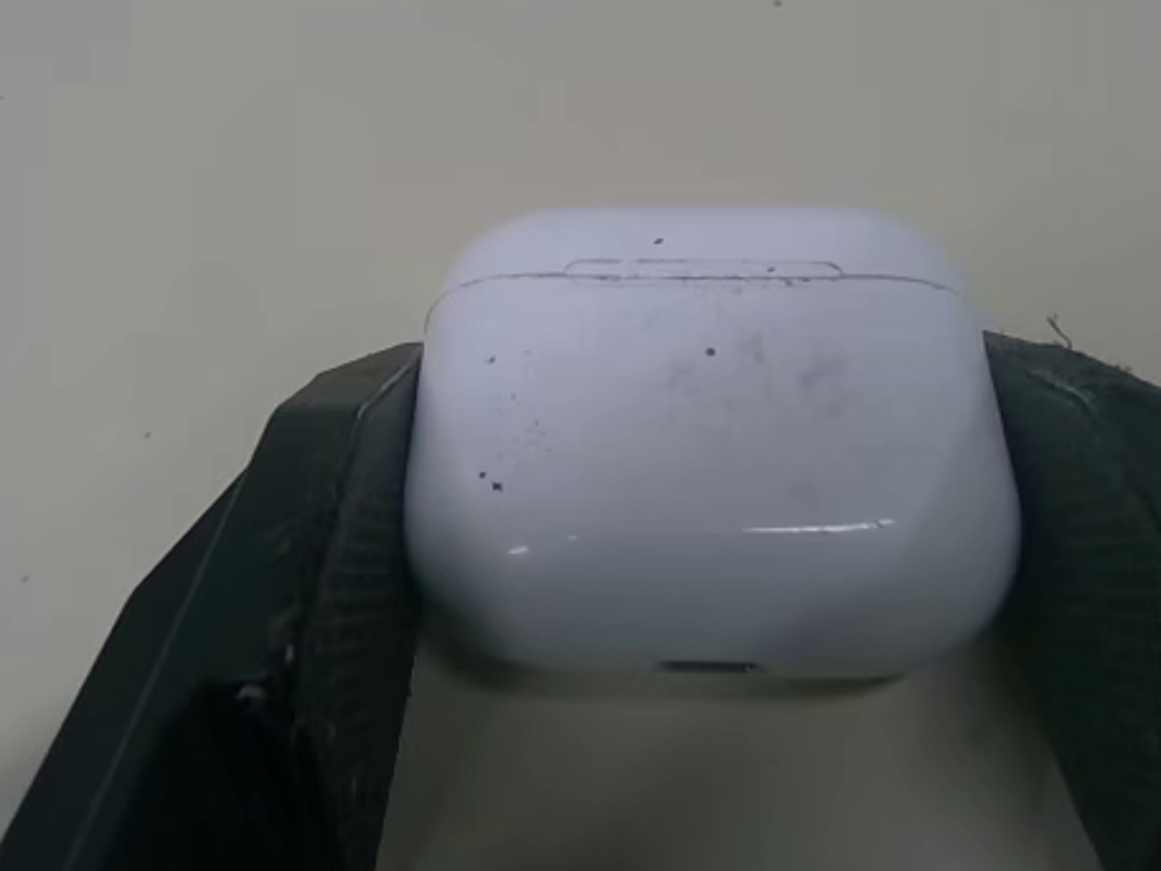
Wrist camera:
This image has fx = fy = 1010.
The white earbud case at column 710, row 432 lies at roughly 7.7 centimeters from the camera.
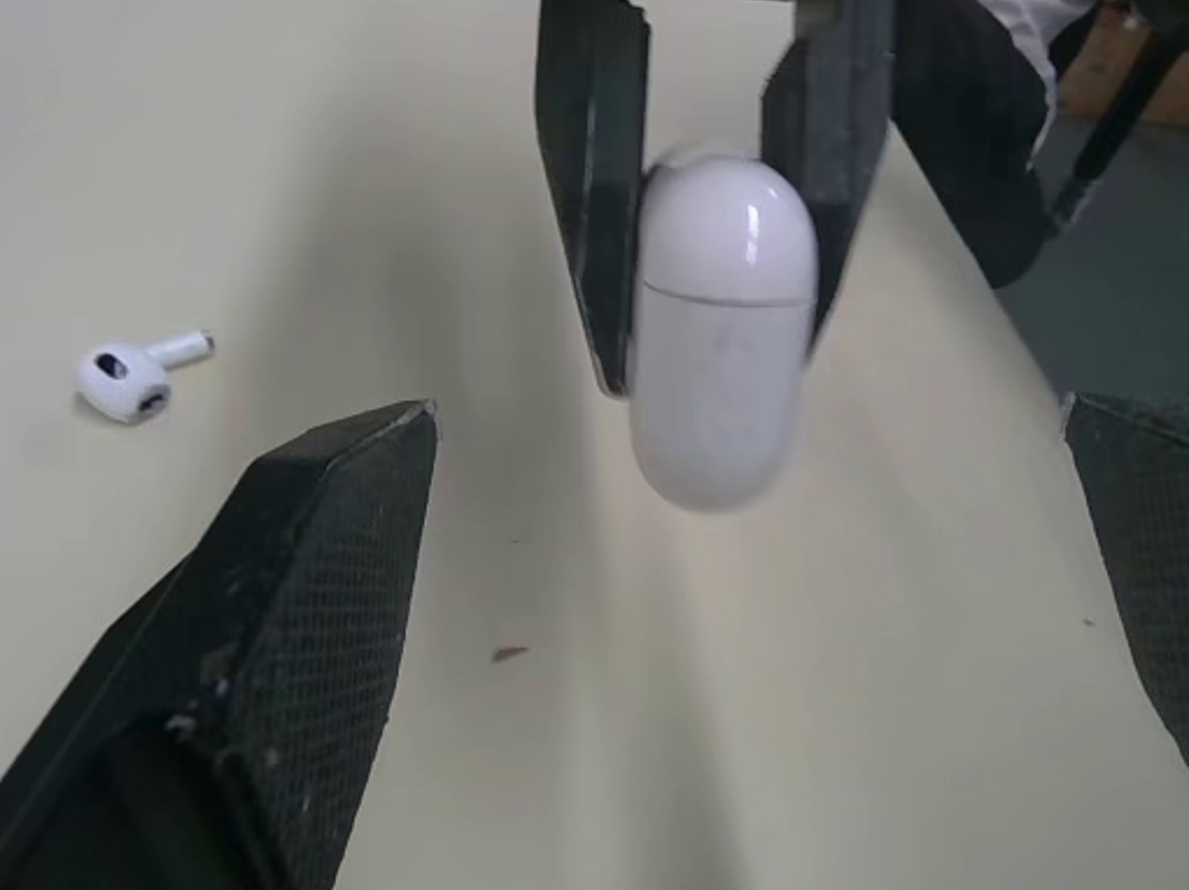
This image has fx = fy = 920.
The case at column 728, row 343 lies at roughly 9.4 centimeters from the camera.
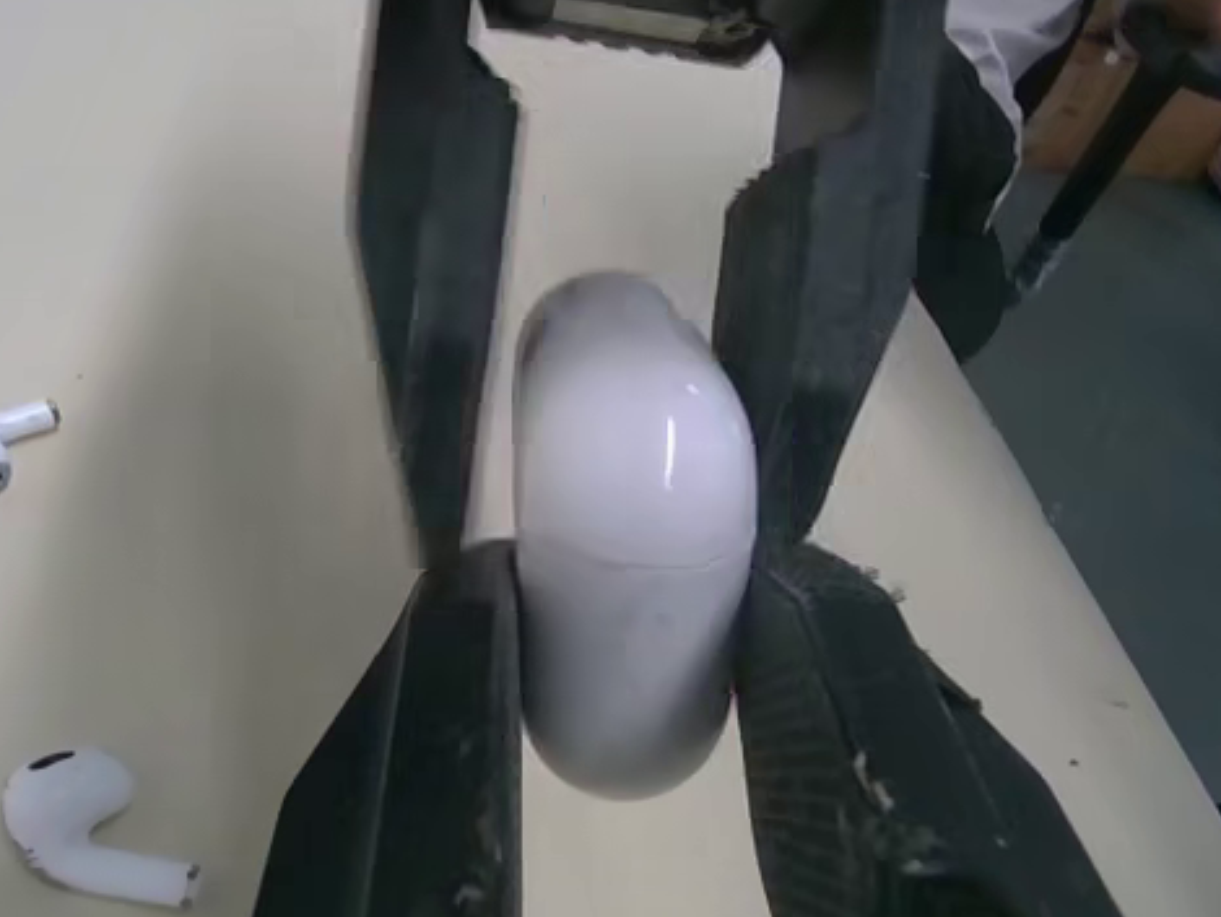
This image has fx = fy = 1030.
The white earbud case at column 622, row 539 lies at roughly 7.5 centimeters from the camera.
